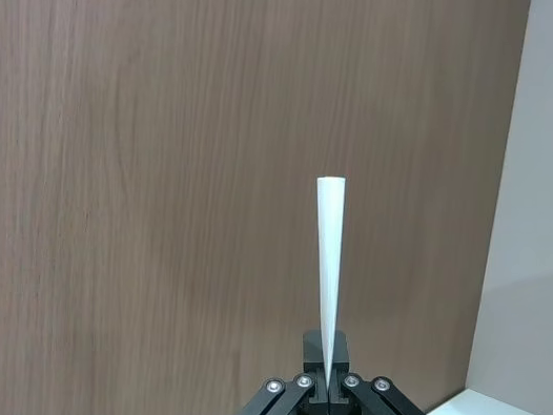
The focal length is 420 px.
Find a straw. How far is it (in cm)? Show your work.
Pixel: (330, 271)
Edge pixels: (331, 177), (331, 371)
Apparent size = 371 - 177 = 194 px
Physical size ≈ 7.4 cm
Depth = focal length · physical size / apparent size = 420 · 7.4 / 194 = 16.0 cm
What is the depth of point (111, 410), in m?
0.28
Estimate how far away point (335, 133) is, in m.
0.39
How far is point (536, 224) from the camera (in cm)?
66.7
